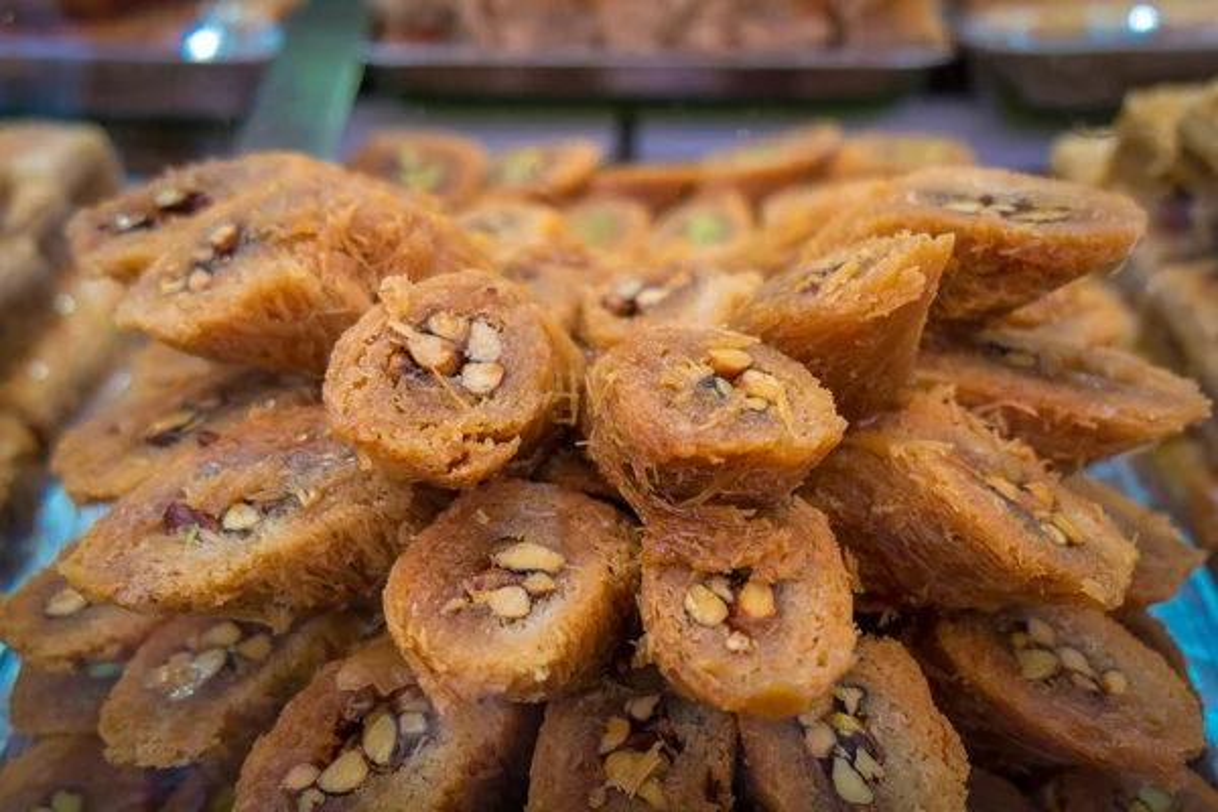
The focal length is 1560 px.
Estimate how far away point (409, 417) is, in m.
0.21
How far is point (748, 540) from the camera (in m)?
0.20
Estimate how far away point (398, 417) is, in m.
0.21
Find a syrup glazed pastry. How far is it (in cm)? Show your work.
Pixel: (252, 528)
Opposite edges: (61, 565), (427, 496)
Span in pixels = √((427 − 61)² + (565 − 496)²) = 372 px
Real span ≈ 5.3 cm
Distance from the camera = focal length × real span / span in pixels = 1560 × 5.3 / 372 = 22.2 cm
